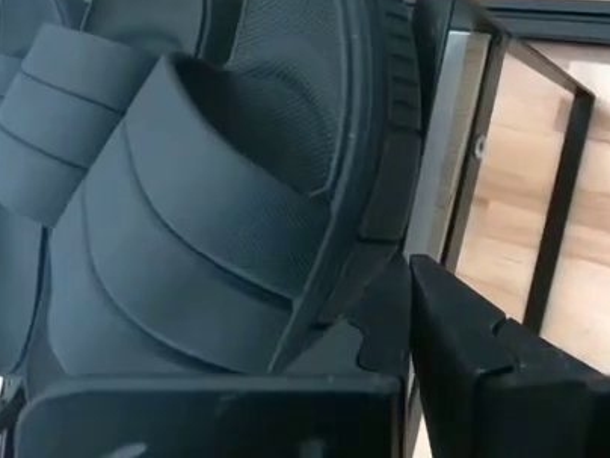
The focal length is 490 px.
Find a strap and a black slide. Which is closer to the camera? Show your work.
Strap: at (82, 74), depth ~ 17.1 cm
Black slide: at (230, 230), depth ~ 12.6 cm
Comparison: 12.6 < 17.1
Answer: black slide
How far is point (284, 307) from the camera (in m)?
0.126
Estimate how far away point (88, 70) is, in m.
0.171
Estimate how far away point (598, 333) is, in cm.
26.6
